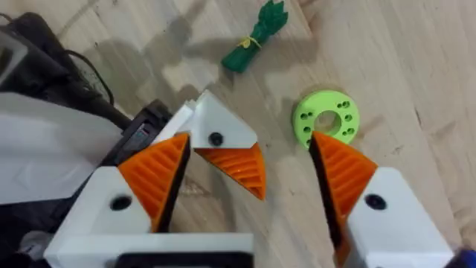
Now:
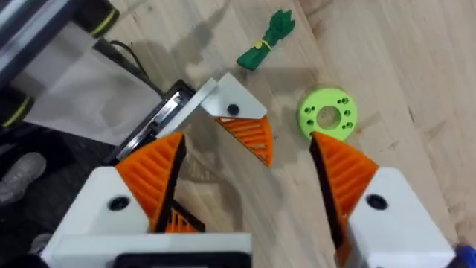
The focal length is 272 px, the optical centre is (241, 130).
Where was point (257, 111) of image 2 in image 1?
[246, 138]
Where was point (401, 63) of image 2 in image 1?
[408, 59]
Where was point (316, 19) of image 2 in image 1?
[312, 11]
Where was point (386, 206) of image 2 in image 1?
on the gripper
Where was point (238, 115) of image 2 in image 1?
[222, 145]
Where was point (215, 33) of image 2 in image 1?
[194, 27]
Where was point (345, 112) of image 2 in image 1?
[346, 117]
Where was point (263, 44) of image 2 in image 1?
[251, 42]
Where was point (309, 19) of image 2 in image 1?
[304, 10]
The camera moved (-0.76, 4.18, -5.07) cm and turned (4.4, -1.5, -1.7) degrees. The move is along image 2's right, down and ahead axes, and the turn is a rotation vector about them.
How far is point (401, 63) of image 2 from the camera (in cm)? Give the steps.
Same point in image 1: (408, 59)
Lens distortion: small
With the camera's turn undone = (408, 59) rotated by (-4.4, 1.5, 1.7) degrees = (417, 85)
Disparity in y = 85 − 63 = 22 px
Pixels from centre = 85 − 130 = -45 px
Depth = (focal length × move down − pixels from centre × move ahead) ÷ disparity = (272 × 4.18 − (-45) × (-5.07)) ÷ 22 = (1136.96 − 228.15) ÷ 22 = 908.81 ÷ 22 = 41.3 cm
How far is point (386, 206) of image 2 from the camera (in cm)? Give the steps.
Same point in image 1: it moves with the camera, so can't triangulate
Depth ≈ 11.3 cm
